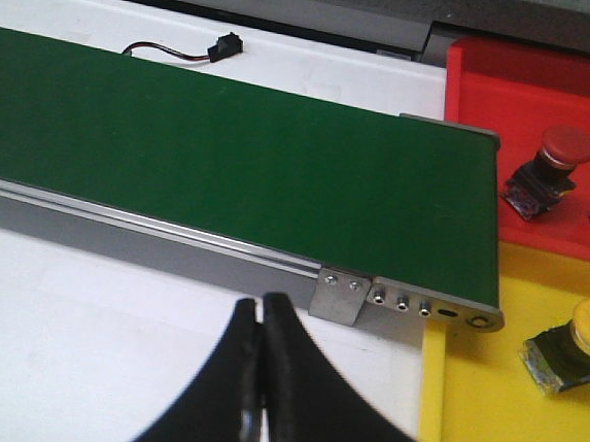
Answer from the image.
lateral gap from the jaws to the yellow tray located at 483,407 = right 0.147m
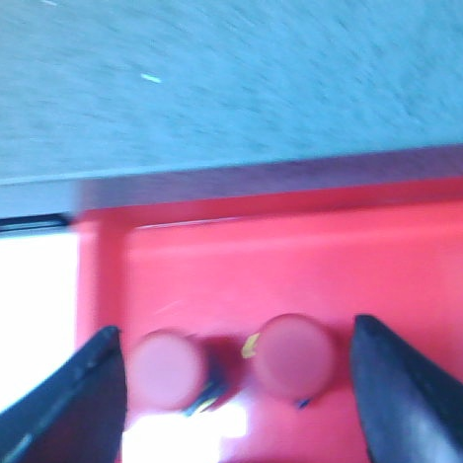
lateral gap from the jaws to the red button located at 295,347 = right 0.026m
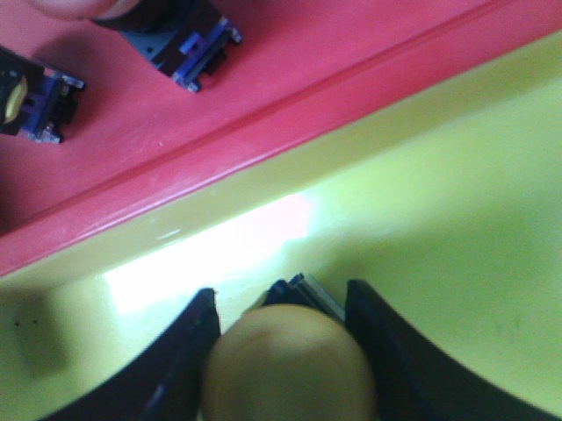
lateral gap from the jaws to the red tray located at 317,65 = right 0.014m
